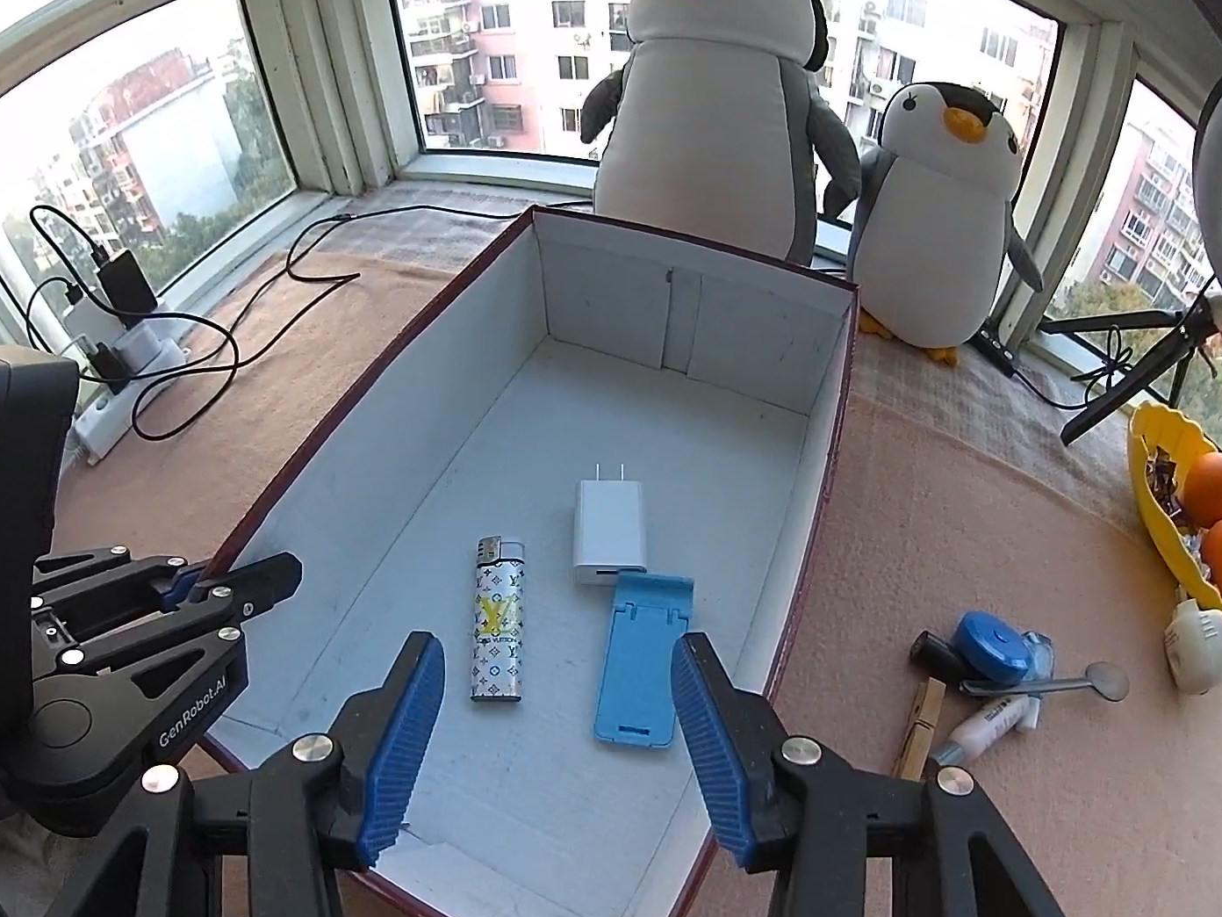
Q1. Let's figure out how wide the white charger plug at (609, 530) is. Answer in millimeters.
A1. 34 millimeters or so.

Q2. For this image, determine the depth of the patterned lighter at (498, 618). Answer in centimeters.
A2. It's 24.6 centimeters away.

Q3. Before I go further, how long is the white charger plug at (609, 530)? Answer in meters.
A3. Looks like 0.051 meters.

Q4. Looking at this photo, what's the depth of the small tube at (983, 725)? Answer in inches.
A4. 7.3 inches, roughly.

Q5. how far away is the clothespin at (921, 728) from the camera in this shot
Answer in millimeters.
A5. About 197 millimeters from the camera.

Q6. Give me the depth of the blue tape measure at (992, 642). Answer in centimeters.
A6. It's about 20.0 centimeters away.

